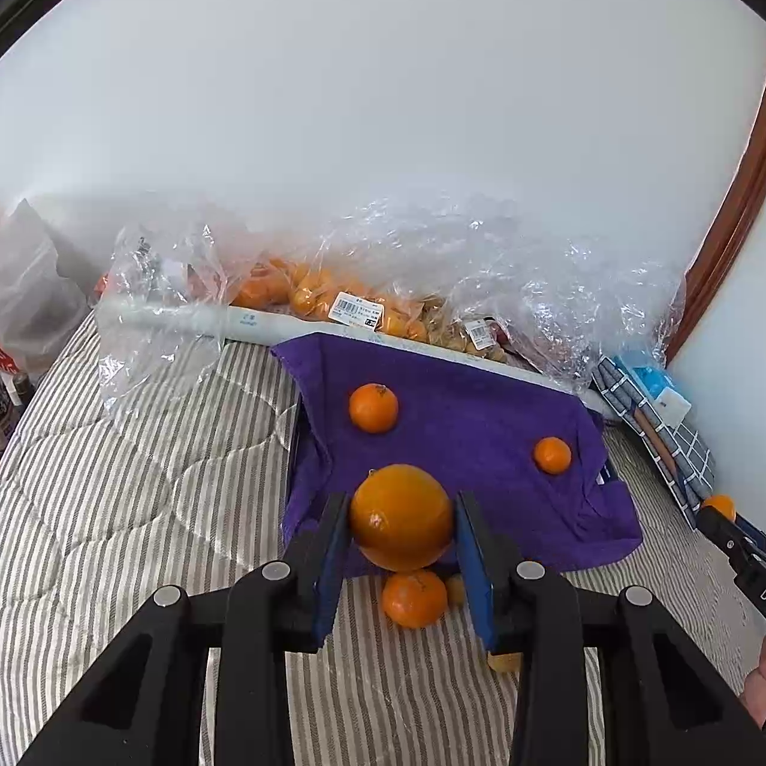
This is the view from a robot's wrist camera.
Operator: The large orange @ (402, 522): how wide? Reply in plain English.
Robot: It measures about 1.2 inches.
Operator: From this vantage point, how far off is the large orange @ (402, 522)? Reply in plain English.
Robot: It's about 4.0 inches away.
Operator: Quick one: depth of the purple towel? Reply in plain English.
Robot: The depth is 14.3 inches.
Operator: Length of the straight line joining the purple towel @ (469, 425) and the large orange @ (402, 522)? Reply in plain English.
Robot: Close to 10.7 inches.
